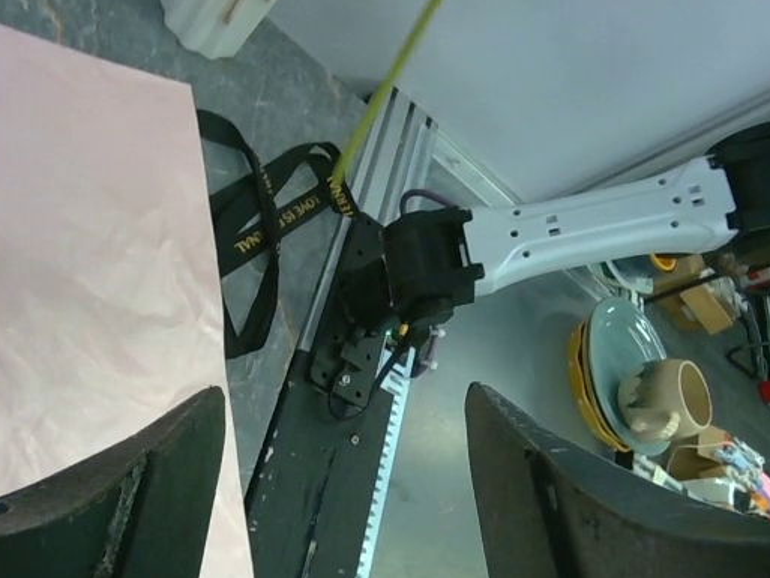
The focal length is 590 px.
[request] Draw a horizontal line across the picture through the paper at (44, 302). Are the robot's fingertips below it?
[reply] yes
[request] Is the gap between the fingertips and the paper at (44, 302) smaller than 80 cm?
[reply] yes
